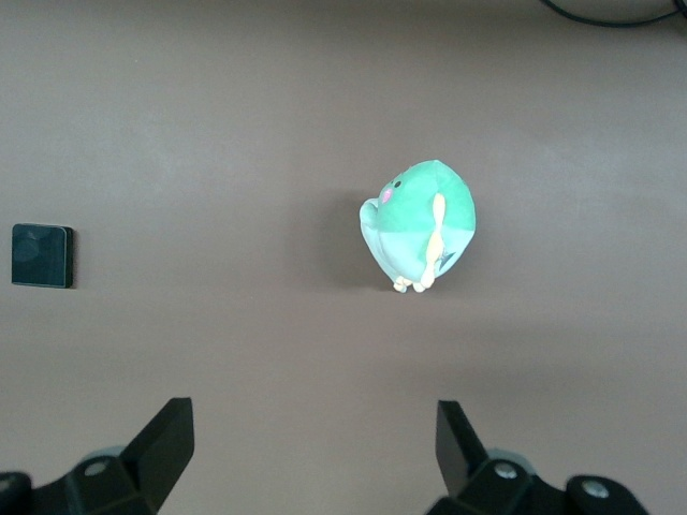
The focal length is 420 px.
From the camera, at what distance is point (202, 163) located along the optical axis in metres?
0.569

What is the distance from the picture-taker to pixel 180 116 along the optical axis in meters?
0.563

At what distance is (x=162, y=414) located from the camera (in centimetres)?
13.7

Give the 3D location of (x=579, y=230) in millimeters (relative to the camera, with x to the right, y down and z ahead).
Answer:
(334, -42, 592)

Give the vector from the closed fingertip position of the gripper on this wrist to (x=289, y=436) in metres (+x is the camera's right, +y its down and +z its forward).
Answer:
(-0.072, 0.199, 0.441)

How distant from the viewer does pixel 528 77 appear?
573mm

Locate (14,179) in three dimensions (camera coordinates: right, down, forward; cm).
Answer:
(-45.3, -10.9, 56.2)

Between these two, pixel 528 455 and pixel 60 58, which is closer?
pixel 60 58

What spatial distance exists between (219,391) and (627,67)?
737mm

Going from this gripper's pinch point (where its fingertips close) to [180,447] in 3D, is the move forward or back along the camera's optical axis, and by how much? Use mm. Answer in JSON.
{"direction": "back", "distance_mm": 22}

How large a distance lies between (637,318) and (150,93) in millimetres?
761

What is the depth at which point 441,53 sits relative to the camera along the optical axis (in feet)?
1.859

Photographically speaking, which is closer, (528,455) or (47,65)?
(47,65)

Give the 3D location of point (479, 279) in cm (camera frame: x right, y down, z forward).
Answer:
(19.0, 2.9, 59.4)

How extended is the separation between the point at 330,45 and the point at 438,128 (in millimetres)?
186

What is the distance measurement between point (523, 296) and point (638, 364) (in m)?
0.205

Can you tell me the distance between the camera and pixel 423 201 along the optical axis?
40.8 cm

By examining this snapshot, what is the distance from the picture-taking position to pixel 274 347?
59.3 cm

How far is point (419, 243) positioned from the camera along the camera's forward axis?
0.411 meters

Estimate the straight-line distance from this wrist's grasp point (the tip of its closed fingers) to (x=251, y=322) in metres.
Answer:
0.443

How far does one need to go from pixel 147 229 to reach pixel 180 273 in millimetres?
76

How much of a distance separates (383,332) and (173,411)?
1.556 ft

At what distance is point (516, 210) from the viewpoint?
23.12 inches

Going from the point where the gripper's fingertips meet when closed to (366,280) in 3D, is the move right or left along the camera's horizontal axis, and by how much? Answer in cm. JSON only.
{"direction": "right", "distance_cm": 4.0}
